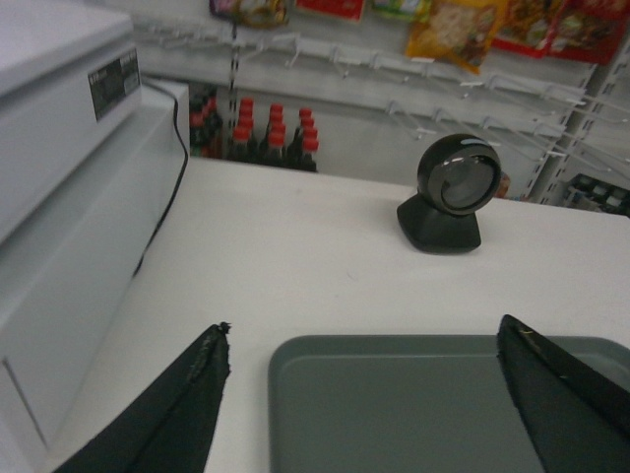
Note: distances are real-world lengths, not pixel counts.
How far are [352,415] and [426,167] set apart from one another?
303mm

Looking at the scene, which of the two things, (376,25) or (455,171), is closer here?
(455,171)

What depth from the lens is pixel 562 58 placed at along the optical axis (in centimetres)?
101.2

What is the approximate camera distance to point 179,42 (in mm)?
965

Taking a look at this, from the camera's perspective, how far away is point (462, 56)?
96.2cm

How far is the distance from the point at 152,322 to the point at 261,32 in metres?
0.818

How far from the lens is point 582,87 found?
107.6 centimetres

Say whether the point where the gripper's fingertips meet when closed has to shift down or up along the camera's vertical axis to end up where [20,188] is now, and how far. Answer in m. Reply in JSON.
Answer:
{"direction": "up", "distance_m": 0.050}

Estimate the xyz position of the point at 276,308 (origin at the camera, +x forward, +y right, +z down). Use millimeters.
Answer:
(369, -45, 61)

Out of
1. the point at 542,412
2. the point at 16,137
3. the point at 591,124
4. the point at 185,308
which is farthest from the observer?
the point at 591,124

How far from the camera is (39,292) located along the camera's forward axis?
205 millimetres

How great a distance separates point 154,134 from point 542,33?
0.991 metres

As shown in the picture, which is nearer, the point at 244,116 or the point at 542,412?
the point at 542,412

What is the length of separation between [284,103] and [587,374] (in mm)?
1064

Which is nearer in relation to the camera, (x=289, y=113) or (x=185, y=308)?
(x=185, y=308)

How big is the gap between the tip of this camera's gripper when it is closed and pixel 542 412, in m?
0.043

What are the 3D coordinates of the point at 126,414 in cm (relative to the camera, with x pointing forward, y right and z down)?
(7.0, -3.5, 3.0)

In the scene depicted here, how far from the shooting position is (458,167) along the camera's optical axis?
1.516ft

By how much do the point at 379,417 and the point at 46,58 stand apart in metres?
0.311

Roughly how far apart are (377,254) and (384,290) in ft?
0.206

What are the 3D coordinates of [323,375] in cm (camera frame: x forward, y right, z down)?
(31.3, -0.1, 10.5)

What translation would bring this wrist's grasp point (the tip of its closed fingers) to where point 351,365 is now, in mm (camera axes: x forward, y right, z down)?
(226, 14, 78)

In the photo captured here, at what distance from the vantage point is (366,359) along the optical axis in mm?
335

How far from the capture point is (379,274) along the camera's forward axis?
44.7 cm

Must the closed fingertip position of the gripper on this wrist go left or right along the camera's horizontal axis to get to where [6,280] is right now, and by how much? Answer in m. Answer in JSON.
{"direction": "left", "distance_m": 0.166}

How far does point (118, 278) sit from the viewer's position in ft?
1.042

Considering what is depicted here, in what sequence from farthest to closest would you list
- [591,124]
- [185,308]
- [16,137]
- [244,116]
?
[591,124] → [244,116] → [185,308] → [16,137]
